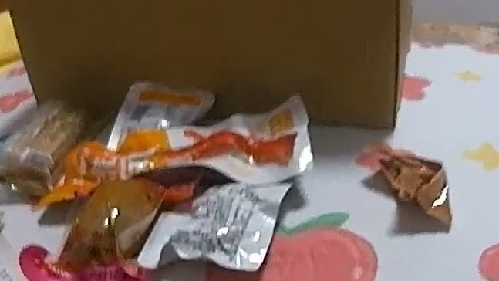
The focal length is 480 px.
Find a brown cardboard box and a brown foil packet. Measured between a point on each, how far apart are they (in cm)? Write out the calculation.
Brown cardboard box: at (253, 11), depth ≈ 26.8 cm
Brown foil packet: at (419, 181), depth ≈ 23.4 cm
Difference in the image plane ≈ 13.9 cm
Depth difference = 26.8 - 23.4 = 3.4 cm
Total distance = √(difference in the image plane² + depth difference²) = √(13.9² + 3.4²) = 14.3 cm
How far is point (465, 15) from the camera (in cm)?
197.4
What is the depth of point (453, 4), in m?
1.95
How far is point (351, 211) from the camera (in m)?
0.24
